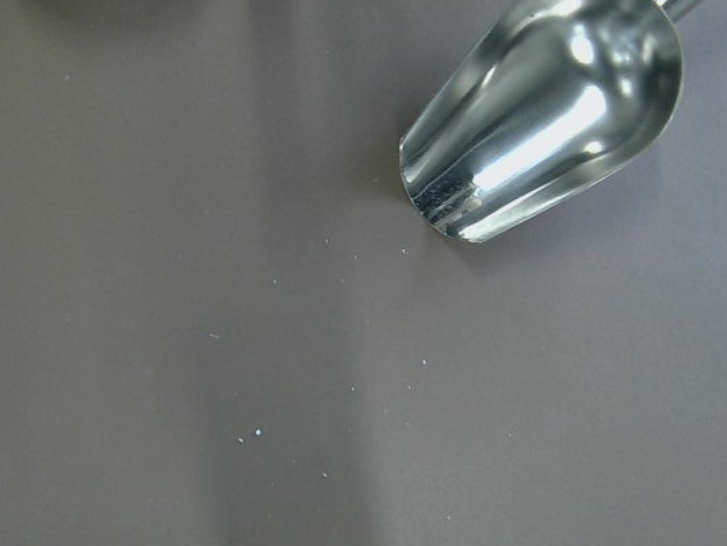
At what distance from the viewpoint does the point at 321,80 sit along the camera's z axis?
1.169ft

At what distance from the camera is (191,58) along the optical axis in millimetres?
363

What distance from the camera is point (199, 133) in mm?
362

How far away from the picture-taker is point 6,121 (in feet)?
1.220

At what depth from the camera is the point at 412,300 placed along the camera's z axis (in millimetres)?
349

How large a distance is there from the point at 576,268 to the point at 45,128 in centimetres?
31.5

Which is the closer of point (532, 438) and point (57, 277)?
point (532, 438)

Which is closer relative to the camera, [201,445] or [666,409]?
[666,409]

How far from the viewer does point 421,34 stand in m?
0.352

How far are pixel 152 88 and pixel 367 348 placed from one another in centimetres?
19.5

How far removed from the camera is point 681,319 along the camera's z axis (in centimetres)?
33.6

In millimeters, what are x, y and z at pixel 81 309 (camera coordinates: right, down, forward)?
(-164, 21, 365)

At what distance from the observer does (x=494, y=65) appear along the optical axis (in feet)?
1.041

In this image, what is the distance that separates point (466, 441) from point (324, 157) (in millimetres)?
177

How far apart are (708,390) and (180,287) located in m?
0.297

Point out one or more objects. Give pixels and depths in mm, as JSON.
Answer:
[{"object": "metal scoop", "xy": [540, 109], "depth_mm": 317}]

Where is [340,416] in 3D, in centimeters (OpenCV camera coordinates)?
(-1.3, 8.1, 35.0)

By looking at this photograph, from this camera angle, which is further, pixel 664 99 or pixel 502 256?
pixel 502 256
